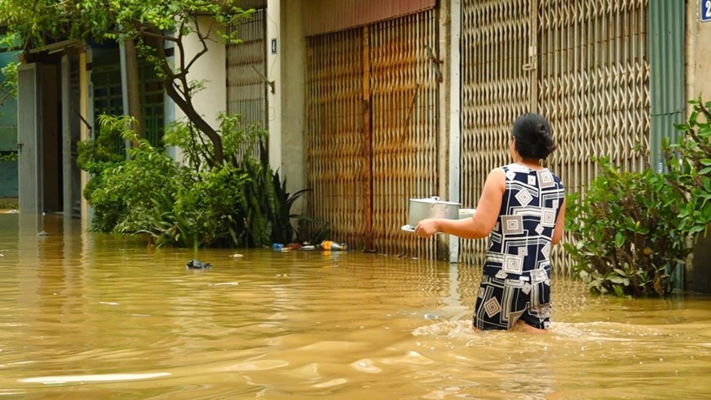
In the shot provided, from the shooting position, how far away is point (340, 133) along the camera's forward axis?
13797 millimetres

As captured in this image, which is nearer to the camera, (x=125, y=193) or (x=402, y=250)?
(x=402, y=250)

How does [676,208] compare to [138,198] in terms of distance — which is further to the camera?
[138,198]

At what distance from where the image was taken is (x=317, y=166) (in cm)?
1428

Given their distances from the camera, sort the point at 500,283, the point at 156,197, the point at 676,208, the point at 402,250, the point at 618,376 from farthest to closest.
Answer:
the point at 156,197 > the point at 402,250 > the point at 676,208 > the point at 500,283 > the point at 618,376

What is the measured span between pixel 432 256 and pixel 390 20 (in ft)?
9.38

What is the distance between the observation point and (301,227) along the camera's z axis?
14.6 metres

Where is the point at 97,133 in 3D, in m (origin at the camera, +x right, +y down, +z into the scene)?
(-5.00, -1.29, 21.02)

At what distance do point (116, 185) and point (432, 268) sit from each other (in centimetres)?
589

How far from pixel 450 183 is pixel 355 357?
6.66 metres

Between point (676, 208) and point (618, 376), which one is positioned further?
point (676, 208)

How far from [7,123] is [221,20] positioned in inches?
793

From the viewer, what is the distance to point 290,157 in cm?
1440

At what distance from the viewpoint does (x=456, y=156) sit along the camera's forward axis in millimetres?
11664

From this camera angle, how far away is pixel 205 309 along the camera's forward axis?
23.7ft

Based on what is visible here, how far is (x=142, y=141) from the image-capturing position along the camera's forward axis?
49.5ft

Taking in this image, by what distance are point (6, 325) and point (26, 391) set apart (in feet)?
7.14

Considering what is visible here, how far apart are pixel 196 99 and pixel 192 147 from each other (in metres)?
1.49

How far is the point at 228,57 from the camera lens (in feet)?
53.4

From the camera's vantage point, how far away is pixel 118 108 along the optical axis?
2038cm

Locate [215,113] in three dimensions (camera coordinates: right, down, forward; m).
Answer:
(-2.09, -1.29, 16.28)

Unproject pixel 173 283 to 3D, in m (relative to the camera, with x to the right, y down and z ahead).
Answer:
(-1.52, 0.69, 9.06)

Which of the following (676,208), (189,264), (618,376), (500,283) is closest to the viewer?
(618,376)
